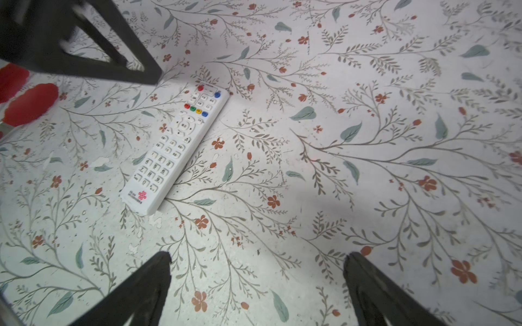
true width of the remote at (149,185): 5.1 centimeters
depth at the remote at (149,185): 22.3 centimeters
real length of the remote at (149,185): 18.8 centimeters
